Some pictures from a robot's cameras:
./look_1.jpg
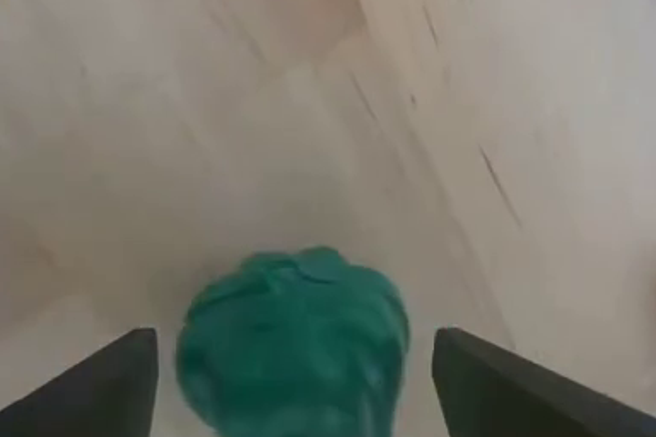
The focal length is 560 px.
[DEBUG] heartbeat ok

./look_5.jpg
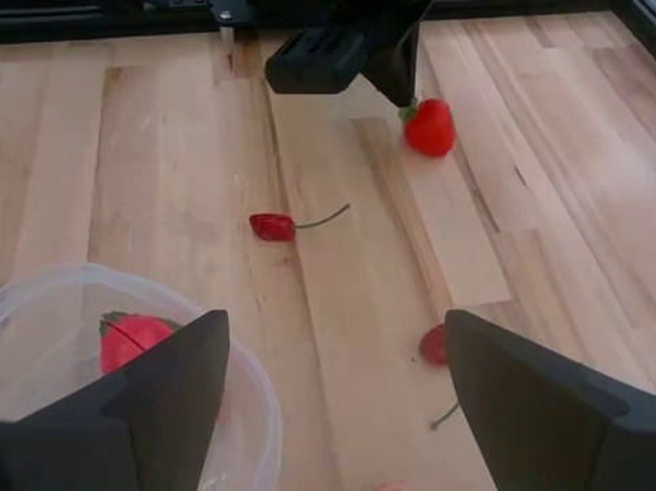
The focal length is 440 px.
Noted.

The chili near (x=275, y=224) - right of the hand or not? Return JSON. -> {"result": false}
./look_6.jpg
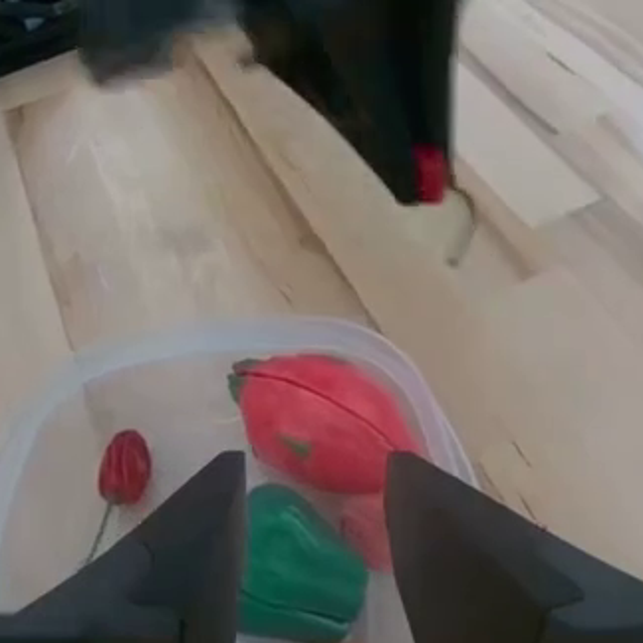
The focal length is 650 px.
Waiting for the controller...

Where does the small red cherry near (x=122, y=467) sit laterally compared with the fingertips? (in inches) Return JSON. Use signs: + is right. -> {"right_in": -2.6}
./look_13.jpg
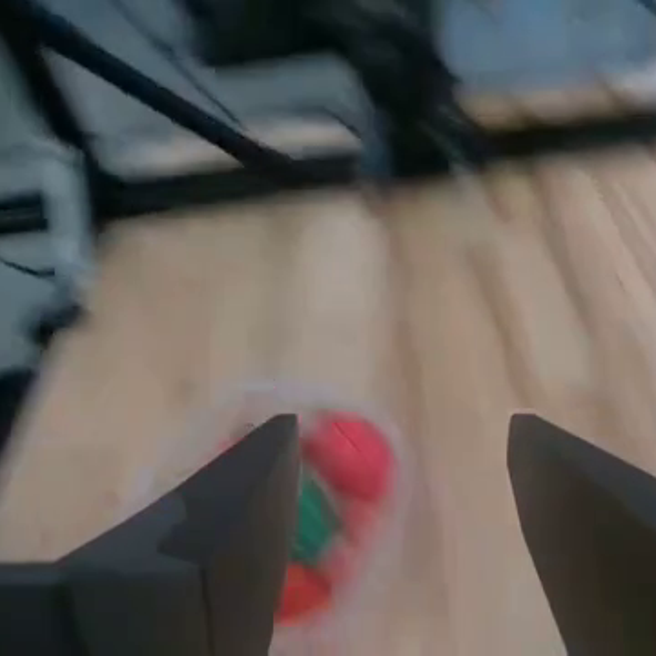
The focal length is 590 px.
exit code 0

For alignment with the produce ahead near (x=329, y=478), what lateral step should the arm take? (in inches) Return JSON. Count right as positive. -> {"right_in": -1.1}
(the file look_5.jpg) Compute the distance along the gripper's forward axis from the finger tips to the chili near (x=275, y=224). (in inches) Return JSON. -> {"result_in": 7.4}
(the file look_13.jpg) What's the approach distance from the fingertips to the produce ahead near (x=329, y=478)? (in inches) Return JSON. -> {"result_in": 8.6}
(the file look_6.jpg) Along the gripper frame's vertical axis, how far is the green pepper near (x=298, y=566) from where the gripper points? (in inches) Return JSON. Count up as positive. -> {"up_in": -2.8}
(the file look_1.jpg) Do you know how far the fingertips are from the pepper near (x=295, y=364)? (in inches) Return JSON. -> {"result_in": 0.4}
